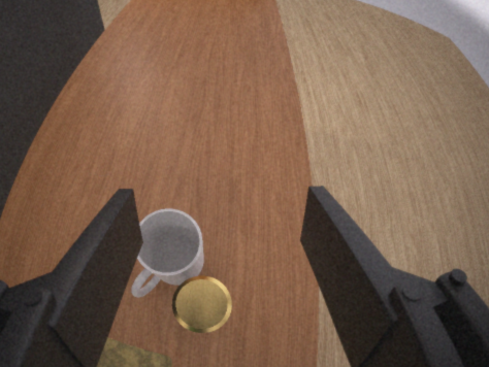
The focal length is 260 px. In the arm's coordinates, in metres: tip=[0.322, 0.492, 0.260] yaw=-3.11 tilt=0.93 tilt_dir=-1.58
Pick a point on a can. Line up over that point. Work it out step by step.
Can: at (201, 304)
Spot straight below the gripper: (211, 288)
Gap right in the image ≈ -0.011 m
Gap up in the image ≈ -0.027 m
Image right, in the arm's axes = (cos(yaw), sin(yaw)) = (cos(-3.11), sin(-3.11)) = (-1.000, -0.032)
Image up, in the arm's axes = (-sin(yaw), cos(yaw)) = (0.032, -1.000)
Move = gap right * image right + gap up * image up = -0.011 * (-1.000, -0.032) + (-0.027) * (0.032, -1.000) = (0.010, 0.027) m
New position = tip + move = (0.322, 0.492) + (0.010, 0.027) = (0.332, 0.519) m
Distance to move = sqrt(0.010^2 + 0.027^2) = 0.029 m
Lined up before the move (within 0.02 m)? 0.029 >= 0.02, so no
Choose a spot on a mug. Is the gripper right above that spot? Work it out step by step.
Mug: at (168, 249)
Spot straight below the gripper: (211, 288)
Gap right in the image ≈ -0.061 m
Gap up in the image ≈ 0.054 m
Image right, in the arm's axes = (cos(yaw), sin(yaw)) = (cos(-3.11), sin(-3.11)) = (-1.000, -0.032)
Image up, in the arm's axes = (-sin(yaw), cos(yaw)) = (0.032, -1.000)
Move = gap right * image right + gap up * image up = -0.061 * (-1.000, -0.032) + 0.054 * (0.032, -1.000) = (0.063, -0.052) m
New position = tip + move = (0.322, 0.492) + (0.063, -0.052) = (0.385, 0.440) m
Distance to move = sqrt(0.063^2 + (-0.052)^2) = 0.082 m
Lined up (within 0.02 m)? 0.082 >= 0.02, so no
